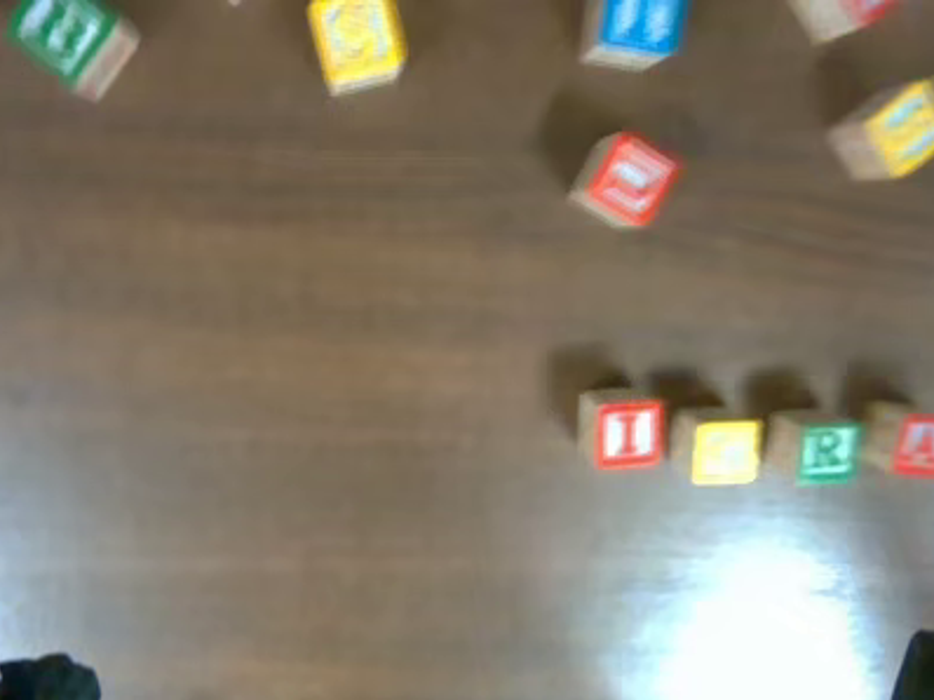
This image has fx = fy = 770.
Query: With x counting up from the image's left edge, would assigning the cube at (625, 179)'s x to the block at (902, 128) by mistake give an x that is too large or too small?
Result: too small
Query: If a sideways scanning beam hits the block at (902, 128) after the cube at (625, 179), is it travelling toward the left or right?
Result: right
